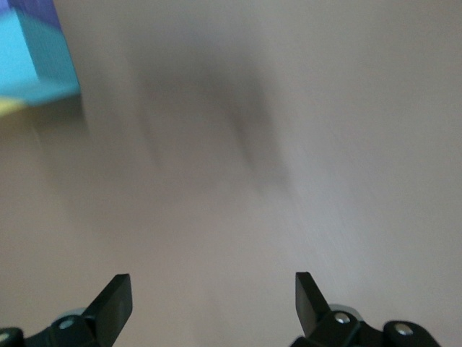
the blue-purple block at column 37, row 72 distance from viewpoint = 251 millimeters
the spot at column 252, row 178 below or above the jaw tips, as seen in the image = Above
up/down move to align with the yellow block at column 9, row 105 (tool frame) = Up by 119 millimeters
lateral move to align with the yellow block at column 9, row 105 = Left by 233 millimeters
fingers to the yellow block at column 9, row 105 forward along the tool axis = 157 millimeters
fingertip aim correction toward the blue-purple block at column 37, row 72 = Left by 165 millimeters, then up by 141 millimeters
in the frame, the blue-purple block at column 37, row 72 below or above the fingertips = Above
